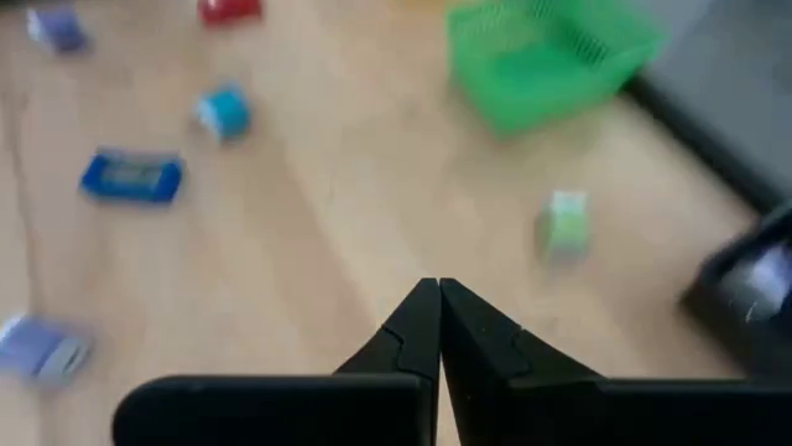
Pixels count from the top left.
Relative to the blue case at (139, 177), is steering to the right a move toward or away from it? Away from.
Suppose the blue case at (139, 177) gets flicked horizontally so it leaves the picture as soon as possible. Does it go left or right? Left.
